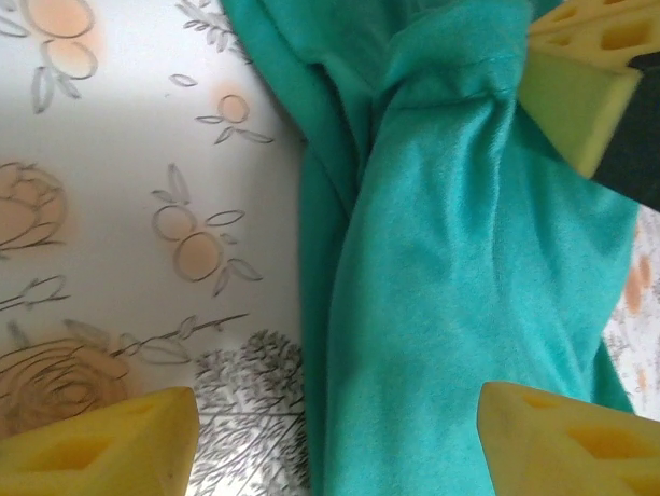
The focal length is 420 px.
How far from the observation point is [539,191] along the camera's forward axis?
140 millimetres

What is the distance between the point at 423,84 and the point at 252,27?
52mm

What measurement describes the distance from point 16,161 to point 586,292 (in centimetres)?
17.3

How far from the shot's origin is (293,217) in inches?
4.90

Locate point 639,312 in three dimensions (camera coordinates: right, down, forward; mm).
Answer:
(240, 50, 321)

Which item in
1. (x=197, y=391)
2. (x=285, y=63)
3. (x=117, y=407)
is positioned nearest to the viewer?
(x=117, y=407)

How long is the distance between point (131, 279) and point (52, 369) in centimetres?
2.3

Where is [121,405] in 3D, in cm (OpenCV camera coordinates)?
(-4.0, 3.0, 8.0)

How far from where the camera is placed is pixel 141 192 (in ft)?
0.321

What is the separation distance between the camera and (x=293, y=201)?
0.125 metres

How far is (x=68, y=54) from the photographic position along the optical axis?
0.299 feet

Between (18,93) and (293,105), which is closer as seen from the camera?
(18,93)

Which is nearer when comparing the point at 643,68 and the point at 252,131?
the point at 643,68

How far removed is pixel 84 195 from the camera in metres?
0.090

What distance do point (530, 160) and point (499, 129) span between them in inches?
1.30

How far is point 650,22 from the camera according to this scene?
98 mm

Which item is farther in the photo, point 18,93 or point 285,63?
point 285,63

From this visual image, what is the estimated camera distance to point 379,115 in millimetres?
119

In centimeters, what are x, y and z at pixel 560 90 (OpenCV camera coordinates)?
(6.0, -4.1, 10.9)

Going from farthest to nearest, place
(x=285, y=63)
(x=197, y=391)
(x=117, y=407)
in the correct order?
(x=285, y=63), (x=197, y=391), (x=117, y=407)

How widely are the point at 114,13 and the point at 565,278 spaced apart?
0.156 m

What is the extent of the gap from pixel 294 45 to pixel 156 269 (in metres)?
0.075

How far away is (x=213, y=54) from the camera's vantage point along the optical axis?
0.373 feet
